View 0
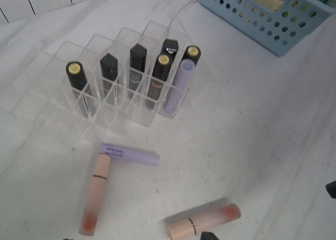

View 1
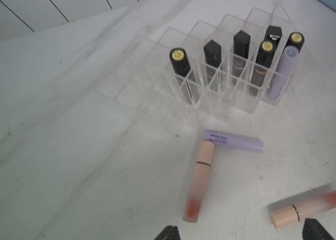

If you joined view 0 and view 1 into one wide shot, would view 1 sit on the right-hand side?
no

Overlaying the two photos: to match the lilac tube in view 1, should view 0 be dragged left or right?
right

